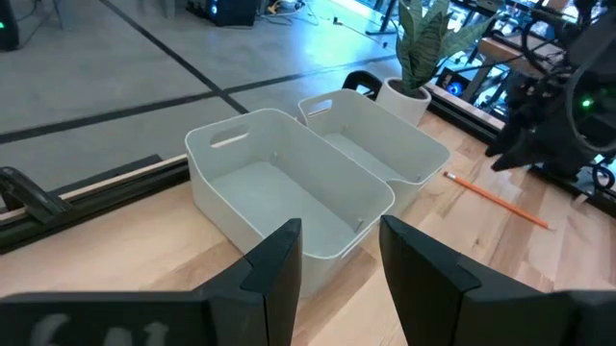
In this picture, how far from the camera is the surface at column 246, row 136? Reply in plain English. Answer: It's about 1.3 ft away.
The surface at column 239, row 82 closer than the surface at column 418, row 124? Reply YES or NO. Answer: NO
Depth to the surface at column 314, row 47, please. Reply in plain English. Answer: Approximately 12.0 ft.
